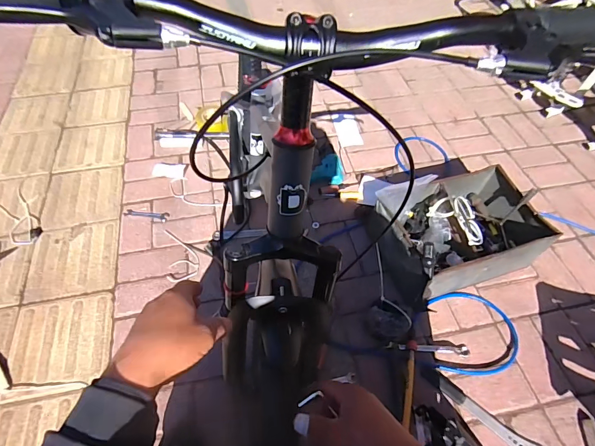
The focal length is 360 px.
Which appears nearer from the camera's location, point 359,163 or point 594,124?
point 359,163

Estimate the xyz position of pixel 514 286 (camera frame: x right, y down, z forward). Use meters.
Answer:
(0.616, 0.182, 1.049)

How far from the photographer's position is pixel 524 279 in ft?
3.460

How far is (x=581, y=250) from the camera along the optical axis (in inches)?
43.90

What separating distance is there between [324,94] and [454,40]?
4.115 feet

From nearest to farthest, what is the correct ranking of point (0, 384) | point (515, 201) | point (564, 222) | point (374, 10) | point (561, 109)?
point (0, 384)
point (515, 201)
point (564, 222)
point (561, 109)
point (374, 10)

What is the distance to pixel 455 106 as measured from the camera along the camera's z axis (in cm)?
150.2

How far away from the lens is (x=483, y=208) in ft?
3.751

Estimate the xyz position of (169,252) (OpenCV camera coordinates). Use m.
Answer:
(-0.381, 0.088, 1.054)

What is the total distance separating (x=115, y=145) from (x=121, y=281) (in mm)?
554

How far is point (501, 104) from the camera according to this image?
1510mm

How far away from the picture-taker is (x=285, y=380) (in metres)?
0.452

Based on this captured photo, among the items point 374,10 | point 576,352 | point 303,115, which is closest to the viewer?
point 303,115

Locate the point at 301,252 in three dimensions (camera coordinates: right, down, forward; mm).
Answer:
(4, 39, 475)

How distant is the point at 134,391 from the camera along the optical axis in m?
0.288

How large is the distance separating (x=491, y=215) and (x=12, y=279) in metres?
1.406

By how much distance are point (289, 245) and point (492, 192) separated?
905 millimetres

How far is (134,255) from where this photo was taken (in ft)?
3.425

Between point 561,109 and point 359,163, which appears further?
point 561,109

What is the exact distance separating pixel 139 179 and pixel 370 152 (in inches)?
32.20

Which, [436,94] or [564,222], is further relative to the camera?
[436,94]

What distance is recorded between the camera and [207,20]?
27.3 cm

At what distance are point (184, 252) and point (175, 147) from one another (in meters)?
0.443
